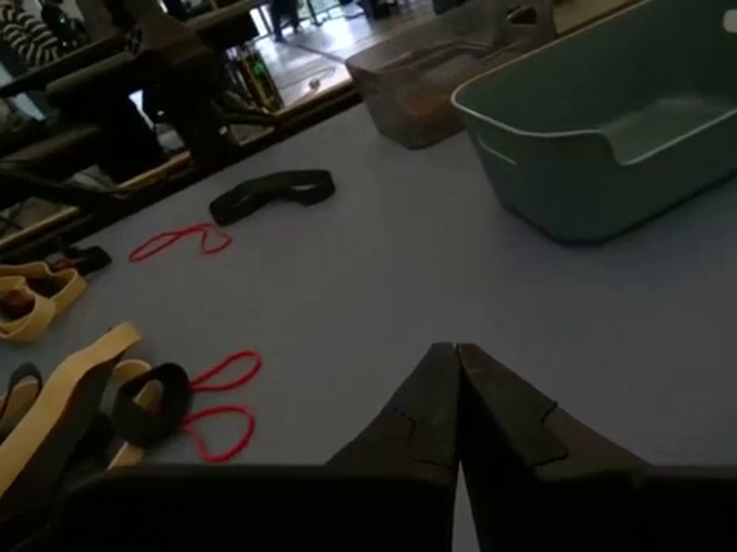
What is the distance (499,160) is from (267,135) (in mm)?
445

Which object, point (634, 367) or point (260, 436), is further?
point (260, 436)

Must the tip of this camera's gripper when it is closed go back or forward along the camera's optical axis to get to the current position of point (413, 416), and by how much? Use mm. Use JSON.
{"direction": "back", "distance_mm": 38}

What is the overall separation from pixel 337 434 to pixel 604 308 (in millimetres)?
147

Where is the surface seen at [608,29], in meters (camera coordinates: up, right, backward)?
(0.180, 0.176, -0.350)

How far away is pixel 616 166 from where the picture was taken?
242 millimetres

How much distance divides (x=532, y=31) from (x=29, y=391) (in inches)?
21.05

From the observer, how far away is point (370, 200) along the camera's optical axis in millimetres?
440

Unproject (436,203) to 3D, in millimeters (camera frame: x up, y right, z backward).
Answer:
(58, 55, -393)

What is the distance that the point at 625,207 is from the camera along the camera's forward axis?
26.2 centimetres

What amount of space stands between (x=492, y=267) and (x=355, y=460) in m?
0.26

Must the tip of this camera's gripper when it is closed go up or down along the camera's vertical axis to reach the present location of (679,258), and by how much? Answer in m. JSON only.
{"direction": "up", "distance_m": 0.029}

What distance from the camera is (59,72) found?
1.01m

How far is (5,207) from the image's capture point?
33.74 inches

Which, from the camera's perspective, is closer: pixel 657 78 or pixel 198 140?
pixel 657 78

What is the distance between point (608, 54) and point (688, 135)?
0.477ft

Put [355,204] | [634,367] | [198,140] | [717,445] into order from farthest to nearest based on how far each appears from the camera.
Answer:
1. [198,140]
2. [355,204]
3. [634,367]
4. [717,445]

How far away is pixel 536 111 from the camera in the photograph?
0.36 metres

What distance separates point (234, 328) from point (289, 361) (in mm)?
71

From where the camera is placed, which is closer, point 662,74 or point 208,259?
point 662,74

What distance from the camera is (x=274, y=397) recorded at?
0.931ft

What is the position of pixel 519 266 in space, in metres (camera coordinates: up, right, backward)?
(0.006, 0.091, -0.295)

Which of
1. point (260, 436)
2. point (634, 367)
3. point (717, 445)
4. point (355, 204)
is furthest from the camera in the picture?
point (355, 204)

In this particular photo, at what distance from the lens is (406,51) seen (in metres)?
0.65

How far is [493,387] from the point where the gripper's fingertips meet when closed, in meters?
0.03

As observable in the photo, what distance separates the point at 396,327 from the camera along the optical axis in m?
0.29

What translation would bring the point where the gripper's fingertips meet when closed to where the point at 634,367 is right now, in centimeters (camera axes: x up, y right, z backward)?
(-2.1, 9.7, -10.2)
